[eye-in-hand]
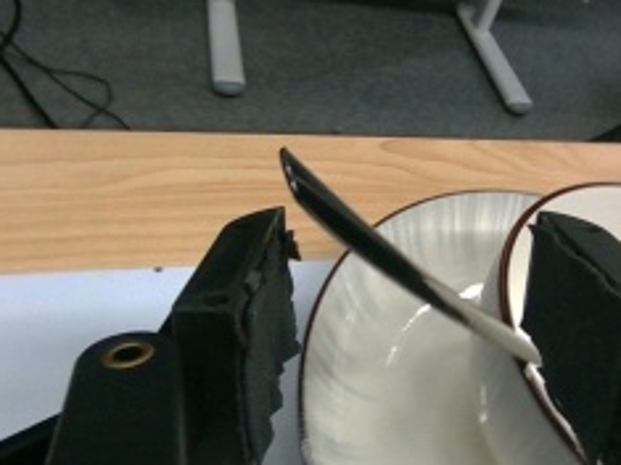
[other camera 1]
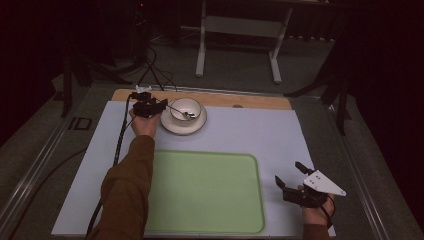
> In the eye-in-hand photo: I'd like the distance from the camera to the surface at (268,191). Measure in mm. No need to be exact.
272 mm
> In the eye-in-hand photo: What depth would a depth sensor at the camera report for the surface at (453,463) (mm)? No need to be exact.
170 mm
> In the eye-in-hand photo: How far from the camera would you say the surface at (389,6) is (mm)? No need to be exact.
1715 mm
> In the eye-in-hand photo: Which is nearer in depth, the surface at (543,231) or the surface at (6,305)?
the surface at (543,231)
